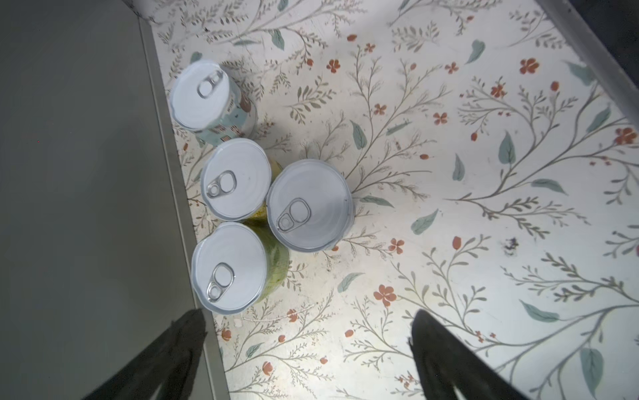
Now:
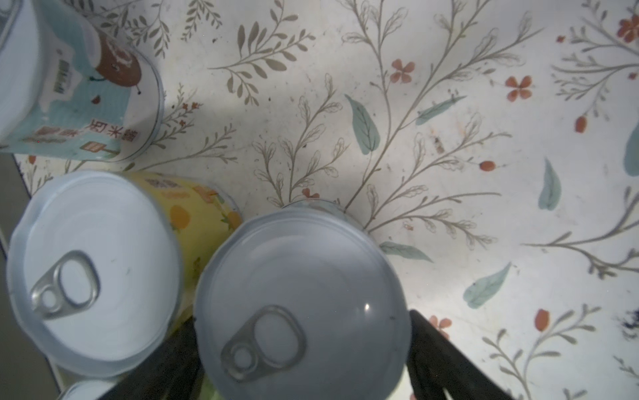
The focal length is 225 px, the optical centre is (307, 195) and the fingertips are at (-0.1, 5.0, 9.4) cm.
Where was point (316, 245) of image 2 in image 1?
[319, 175]
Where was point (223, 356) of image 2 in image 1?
[277, 222]
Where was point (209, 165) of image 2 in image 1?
[276, 153]
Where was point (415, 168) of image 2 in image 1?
[385, 157]
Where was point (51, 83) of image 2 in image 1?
[227, 107]
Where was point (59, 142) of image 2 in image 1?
[216, 133]
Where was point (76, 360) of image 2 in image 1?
[220, 215]
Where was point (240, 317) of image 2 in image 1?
[285, 203]
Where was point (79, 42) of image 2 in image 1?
[236, 93]
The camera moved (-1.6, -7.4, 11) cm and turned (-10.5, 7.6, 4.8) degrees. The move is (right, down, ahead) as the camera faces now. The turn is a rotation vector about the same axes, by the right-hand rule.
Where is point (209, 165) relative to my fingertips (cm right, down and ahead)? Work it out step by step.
In image 1: (276, 153)
Lens distortion: small
Without the rotation = (276, 153) rotated by (10.5, -7.6, -4.8) degrees = (237, 111)
Disparity in y = 111 − 165 = -54 px
Pixels from centre = 111 − 195 = -84 px
Depth = (focal length × move down − pixels from centre × move ahead) ÷ disparity = (225 × (-7.4) − (-84) × 11) ÷ (-54) = (-1665 − (-924)) ÷ (-54) = -741 ÷ (-54) = 13.7 cm
Right of the camera = (x − centre x) × depth ÷ focal length = (209 − 307) × 13.7 ÷ 225 = -6.0 cm
Down from the camera = (y − centre y) × depth ÷ focal length = (165 − 195) × 13.7 ÷ 225 = -1.8 cm
Offset = (right, down, depth) − fingertips = (-6.0, -1.8, 13.7) − (-0.1, 5.0, 9.4) = (-5.9, -6.8, 4.3) cm
If I closed now, would that point be between the fingertips? no
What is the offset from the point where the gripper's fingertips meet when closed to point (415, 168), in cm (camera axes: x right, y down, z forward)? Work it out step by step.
In image 1: (385, 157)
Lens distortion: small
Without the rotation = (385, 157) rotated by (10.5, -7.6, -4.8) degrees = (351, 110)
Disparity in x = 351 − 415 = -64 px
Pixels from centre = 351 − 307 = 44 px
Depth = (focal length × move right − pixels from centre × move ahead) ÷ disparity = (225 × (-1.6) − 44 × 11) ÷ (-64) = (-360 − 484) ÷ (-64) = -844 ÷ (-64) = 13.2 cm
Right of the camera = (x − centre x) × depth ÷ focal length = (415 − 307) × 13.2 ÷ 225 = 6.3 cm
Down from the camera = (y − centre y) × depth ÷ focal length = (168 − 195) × 13.2 ÷ 225 = -1.6 cm
Offset = (right, down, depth) − fingertips = (6.3, -1.6, 13.2) − (-0.1, 5.0, 9.4) = (6.4, -6.6, 3.8) cm
If I closed now, would that point be between the fingertips? no
